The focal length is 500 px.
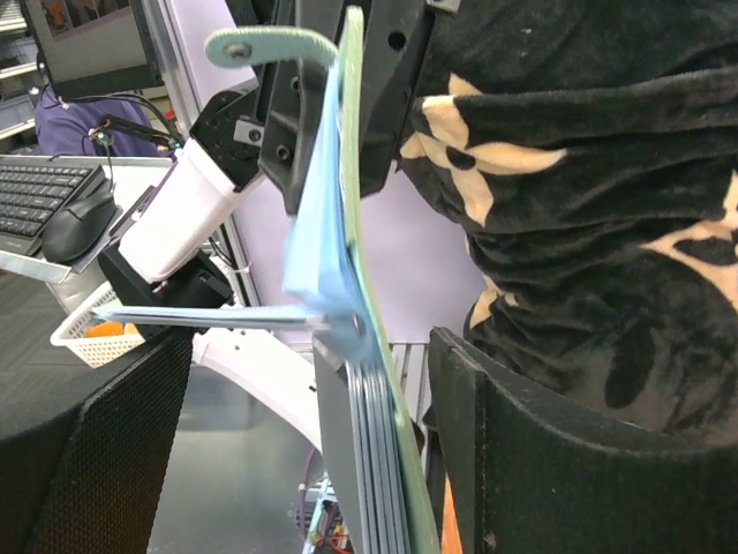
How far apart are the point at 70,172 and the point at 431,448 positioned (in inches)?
22.90

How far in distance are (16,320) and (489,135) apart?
129.00 inches

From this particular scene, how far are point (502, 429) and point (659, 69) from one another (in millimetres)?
404

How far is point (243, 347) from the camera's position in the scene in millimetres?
494

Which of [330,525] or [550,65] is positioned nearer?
[550,65]

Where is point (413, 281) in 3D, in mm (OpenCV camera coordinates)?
(66, 6, 770)

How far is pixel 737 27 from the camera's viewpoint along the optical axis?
0.383 m

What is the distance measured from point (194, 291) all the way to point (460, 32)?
347mm

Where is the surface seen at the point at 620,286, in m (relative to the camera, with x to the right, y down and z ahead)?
(0.226, 0.009, 0.466)

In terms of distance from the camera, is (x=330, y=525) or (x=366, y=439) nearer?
(x=366, y=439)

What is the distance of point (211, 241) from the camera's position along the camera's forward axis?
74.8 centimetres

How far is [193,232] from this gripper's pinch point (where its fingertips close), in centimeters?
30.5

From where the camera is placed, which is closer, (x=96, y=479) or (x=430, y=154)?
(x=96, y=479)

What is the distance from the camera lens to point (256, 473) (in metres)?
0.650

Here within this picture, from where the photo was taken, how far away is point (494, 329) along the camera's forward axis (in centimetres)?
59.6

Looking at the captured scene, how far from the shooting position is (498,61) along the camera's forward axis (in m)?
0.422

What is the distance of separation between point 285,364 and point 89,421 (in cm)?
42.6

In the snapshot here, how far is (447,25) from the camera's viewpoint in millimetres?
432

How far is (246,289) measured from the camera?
79.8 cm

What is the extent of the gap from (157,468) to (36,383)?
265.5 cm

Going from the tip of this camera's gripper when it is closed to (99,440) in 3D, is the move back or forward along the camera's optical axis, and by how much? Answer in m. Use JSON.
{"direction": "back", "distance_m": 0.062}

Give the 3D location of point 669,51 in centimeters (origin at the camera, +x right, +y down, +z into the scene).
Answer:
(22.4, -16.9, 38.7)

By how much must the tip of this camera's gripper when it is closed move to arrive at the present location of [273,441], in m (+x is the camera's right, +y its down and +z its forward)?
(-0.117, 0.213, 0.543)

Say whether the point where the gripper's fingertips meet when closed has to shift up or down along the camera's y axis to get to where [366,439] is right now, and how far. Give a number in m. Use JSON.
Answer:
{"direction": "down", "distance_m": 0.019}

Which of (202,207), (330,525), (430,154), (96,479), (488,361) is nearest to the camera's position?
(96,479)

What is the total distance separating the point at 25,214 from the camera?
22.32 inches

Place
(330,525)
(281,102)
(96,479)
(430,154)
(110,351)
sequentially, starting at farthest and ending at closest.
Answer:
(110,351)
(330,525)
(430,154)
(281,102)
(96,479)
